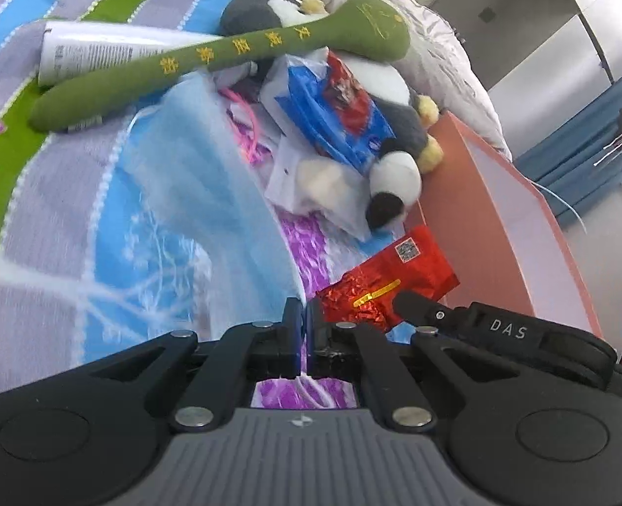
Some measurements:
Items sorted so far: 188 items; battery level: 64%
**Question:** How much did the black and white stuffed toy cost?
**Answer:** Can't tell from the photo

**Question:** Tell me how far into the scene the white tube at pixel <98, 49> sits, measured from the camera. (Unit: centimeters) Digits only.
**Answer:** 22.8

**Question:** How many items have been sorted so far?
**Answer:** So far, 188 items have been sorted.

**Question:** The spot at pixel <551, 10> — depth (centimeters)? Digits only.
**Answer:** 137.5

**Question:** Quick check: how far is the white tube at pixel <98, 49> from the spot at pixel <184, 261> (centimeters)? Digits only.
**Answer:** 18.9

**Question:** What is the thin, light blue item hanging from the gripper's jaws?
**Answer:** A face mask

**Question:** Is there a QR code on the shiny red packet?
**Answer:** Yes, the red packet has a QR code on it.

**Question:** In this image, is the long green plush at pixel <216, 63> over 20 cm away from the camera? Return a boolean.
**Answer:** True

